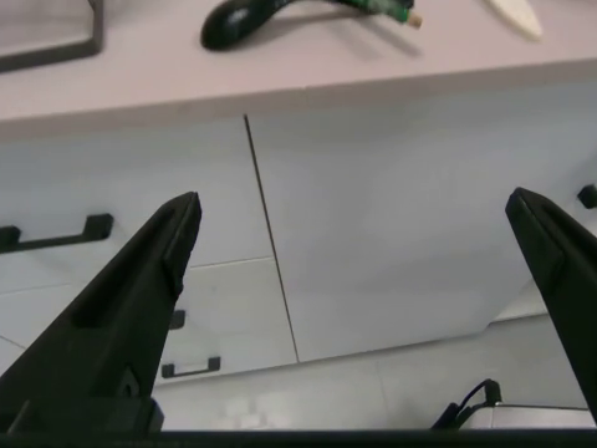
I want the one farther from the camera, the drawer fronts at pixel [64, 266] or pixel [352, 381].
pixel [352, 381]
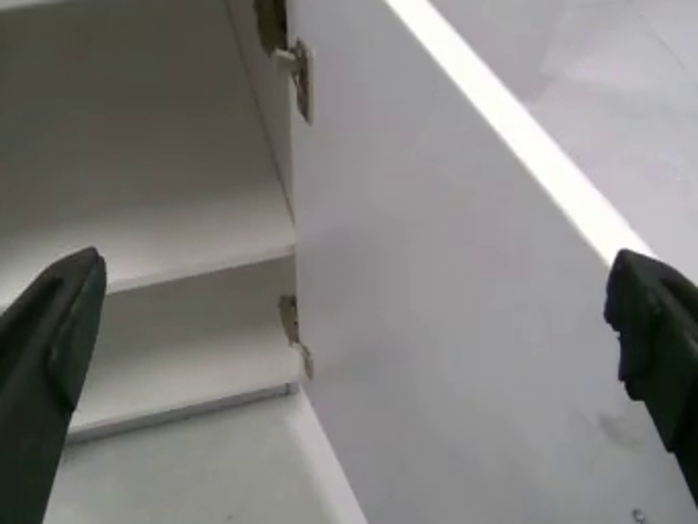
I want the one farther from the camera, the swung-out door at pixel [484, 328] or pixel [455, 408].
pixel [455, 408]
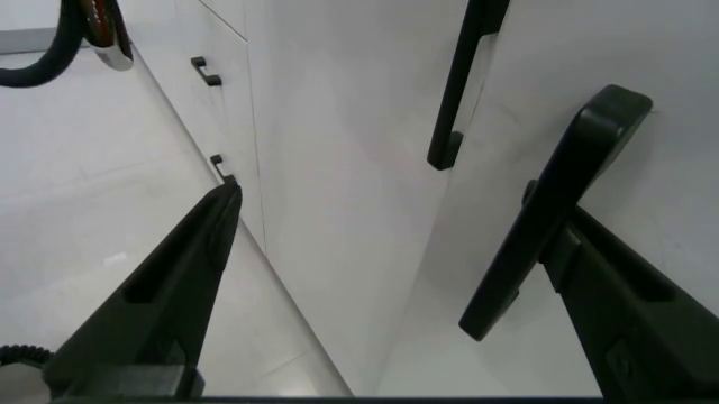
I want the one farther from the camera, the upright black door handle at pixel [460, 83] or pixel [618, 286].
upright black door handle at pixel [460, 83]
